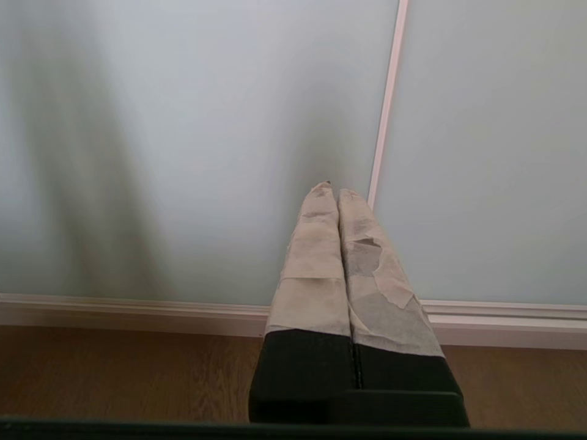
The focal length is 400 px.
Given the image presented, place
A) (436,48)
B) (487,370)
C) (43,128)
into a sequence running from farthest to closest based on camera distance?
1. (487,370)
2. (43,128)
3. (436,48)

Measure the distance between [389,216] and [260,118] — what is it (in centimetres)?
29.8

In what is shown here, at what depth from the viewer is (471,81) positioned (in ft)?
1.951

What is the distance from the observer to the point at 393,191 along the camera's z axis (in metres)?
0.711

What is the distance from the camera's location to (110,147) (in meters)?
0.685

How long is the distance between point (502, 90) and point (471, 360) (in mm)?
589

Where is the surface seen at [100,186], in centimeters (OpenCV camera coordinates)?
(-35.7, -6.3, 73.0)

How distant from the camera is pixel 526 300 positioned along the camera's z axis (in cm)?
85.4

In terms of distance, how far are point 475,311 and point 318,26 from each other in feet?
2.240

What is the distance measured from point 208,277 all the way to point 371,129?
0.464 metres

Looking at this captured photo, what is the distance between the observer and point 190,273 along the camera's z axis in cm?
84.8

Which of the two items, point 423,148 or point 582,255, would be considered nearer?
point 423,148

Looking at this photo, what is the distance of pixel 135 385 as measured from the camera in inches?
32.23

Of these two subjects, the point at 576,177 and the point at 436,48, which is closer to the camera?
the point at 436,48

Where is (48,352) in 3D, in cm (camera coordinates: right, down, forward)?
(-54.4, 29.6, 87.1)

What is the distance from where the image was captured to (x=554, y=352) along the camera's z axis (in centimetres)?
89.0

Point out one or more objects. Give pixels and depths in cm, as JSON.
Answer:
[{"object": "thin vertical frame strip", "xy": [384, 121], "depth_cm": 63.4}, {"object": "floor track", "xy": [149, 308], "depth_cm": 89.7}]

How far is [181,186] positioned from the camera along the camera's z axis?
72.3cm
